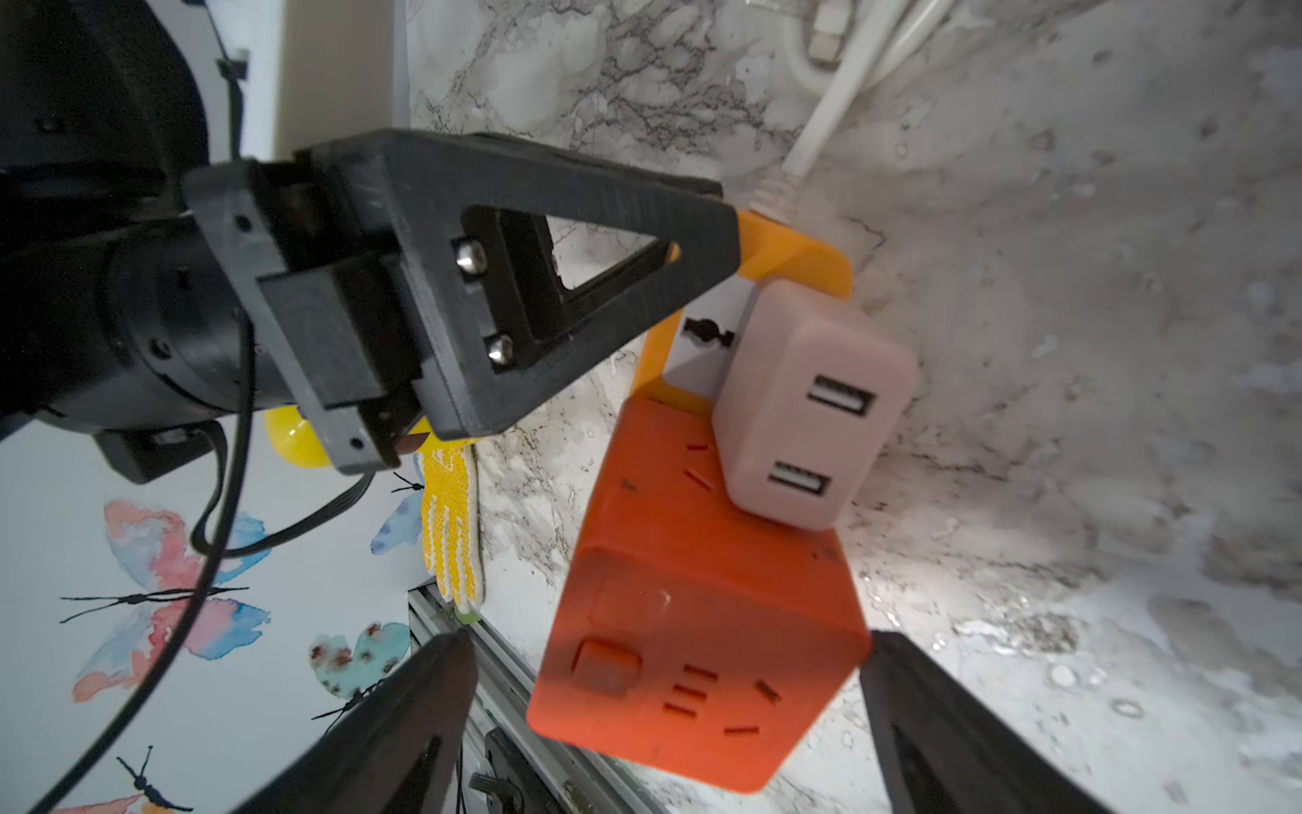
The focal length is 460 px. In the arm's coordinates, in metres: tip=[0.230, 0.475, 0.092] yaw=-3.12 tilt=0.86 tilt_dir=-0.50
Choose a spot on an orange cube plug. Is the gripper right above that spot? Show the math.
Orange cube plug: pixel (696, 618)
Spot straight below the gripper: (657, 664)
Offset right in the image ≈ 0.011 m
Offset up in the image ≈ 0.015 m
Image right, in the arm's axes = (cos(yaw), sin(yaw)) = (cos(-3.12), sin(-3.12)) = (-1.000, -0.022)
Image up, in the arm's axes = (-sin(yaw), cos(yaw)) = (0.022, -1.000)
Move = offset right × image right + offset up × image up = 0.011 × (-1.000, -0.022) + 0.015 × (0.022, -1.000) = (-0.011, -0.015) m
New position = tip + move = (0.230, 0.475) + (-0.011, -0.015) = (0.219, 0.460) m
Length of the move = √((-0.011)² + (-0.015)²) = 0.019 m
Lined up (within 0.02 m)? 0.019 < 0.02, so yes
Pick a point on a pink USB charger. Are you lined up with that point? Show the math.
Pink USB charger: pixel (809, 409)
Spot straight below the gripper: (657, 664)
Offset right in the image ≈ 0.023 m
Offset up in the image ≈ 0.051 m
Image right, in the arm's axes = (cos(yaw), sin(yaw)) = (cos(-3.12), sin(-3.12)) = (-1.000, -0.022)
Image up, in the arm's axes = (-sin(yaw), cos(yaw)) = (0.022, -1.000)
Move = offset right × image right + offset up × image up = 0.023 × (-1.000, -0.022) + 0.051 × (0.022, -1.000) = (-0.022, -0.052) m
New position = tip + move = (0.230, 0.475) + (-0.022, -0.052) = (0.208, 0.423) m
Length of the move = √((-0.022)² + (-0.052)²) = 0.056 m
Lined up (within 0.02 m)? 0.056 ≥ 0.02, so no
